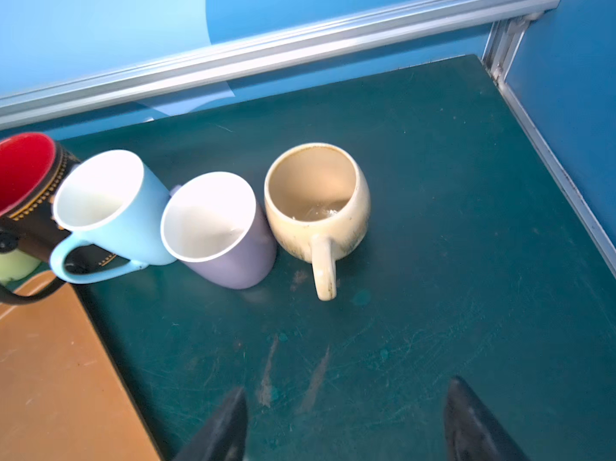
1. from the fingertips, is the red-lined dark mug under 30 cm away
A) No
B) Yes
A)
